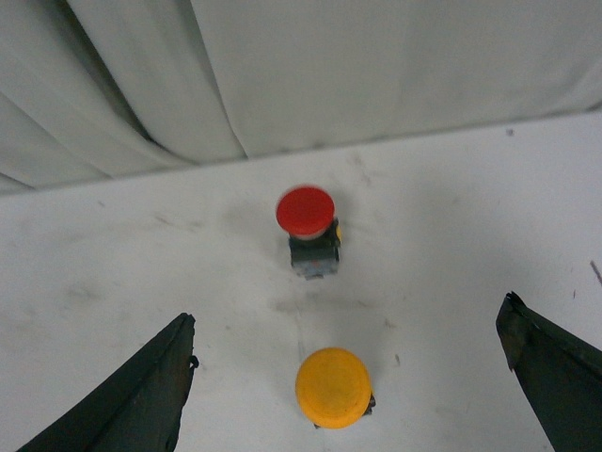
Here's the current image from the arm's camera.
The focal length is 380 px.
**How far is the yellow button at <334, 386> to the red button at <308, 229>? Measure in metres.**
0.094m

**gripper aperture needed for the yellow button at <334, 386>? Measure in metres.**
0.038m

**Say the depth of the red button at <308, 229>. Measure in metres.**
0.235m

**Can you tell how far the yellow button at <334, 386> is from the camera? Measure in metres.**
0.184m

